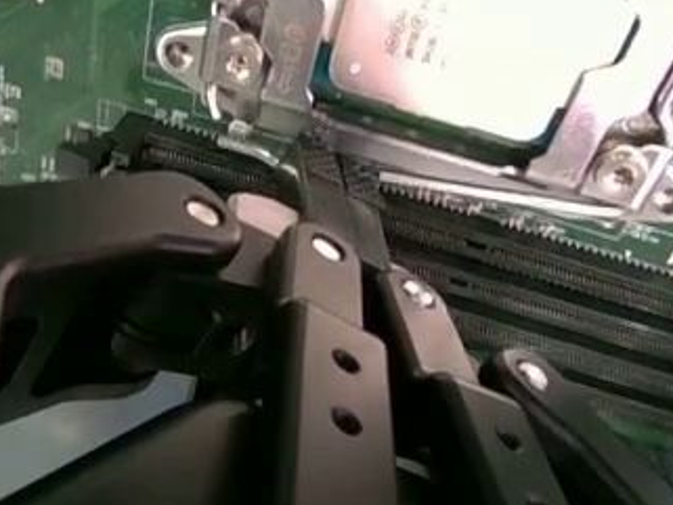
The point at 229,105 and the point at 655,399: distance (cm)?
~10.9 centimetres

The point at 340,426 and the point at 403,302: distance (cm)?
~3.8 centimetres

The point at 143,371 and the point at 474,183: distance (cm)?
~7.7 centimetres

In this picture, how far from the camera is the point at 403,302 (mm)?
The depth is 120 millimetres.

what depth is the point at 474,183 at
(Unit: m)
Maybe 0.159 metres.

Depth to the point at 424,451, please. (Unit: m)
Looks like 0.101 metres.

